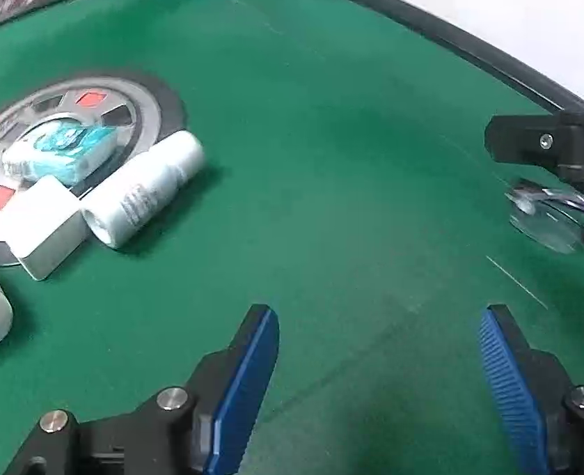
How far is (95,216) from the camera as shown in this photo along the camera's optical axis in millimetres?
221

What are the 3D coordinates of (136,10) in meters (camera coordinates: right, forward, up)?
(-0.220, 0.486, 0.288)

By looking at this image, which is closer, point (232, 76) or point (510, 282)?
point (510, 282)

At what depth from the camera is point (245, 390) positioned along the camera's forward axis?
0.093 metres

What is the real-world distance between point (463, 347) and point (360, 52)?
0.316m

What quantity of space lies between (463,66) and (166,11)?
371mm

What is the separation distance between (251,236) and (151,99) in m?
0.177

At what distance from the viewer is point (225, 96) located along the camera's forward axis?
1.127 feet

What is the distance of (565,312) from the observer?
20.8 centimetres

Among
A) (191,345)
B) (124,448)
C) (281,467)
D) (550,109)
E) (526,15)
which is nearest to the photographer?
(124,448)

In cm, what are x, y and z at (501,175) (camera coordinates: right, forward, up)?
(15.1, 28.2, 4.4)

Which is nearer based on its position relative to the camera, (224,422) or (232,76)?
(224,422)

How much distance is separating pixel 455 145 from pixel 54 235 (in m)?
0.284

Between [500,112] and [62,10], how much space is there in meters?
0.609

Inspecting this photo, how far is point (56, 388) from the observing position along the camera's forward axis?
18.5 centimetres

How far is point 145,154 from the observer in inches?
9.75

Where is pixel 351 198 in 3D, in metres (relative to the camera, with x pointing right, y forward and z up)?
(0.038, 0.267, 0.025)

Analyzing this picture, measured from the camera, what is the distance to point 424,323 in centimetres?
21.0

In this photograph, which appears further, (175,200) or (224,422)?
(175,200)

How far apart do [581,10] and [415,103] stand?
861mm

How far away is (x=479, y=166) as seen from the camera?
28.8 centimetres

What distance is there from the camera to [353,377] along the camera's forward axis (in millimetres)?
194

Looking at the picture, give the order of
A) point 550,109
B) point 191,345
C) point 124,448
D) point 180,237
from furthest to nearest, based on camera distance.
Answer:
point 550,109, point 180,237, point 191,345, point 124,448
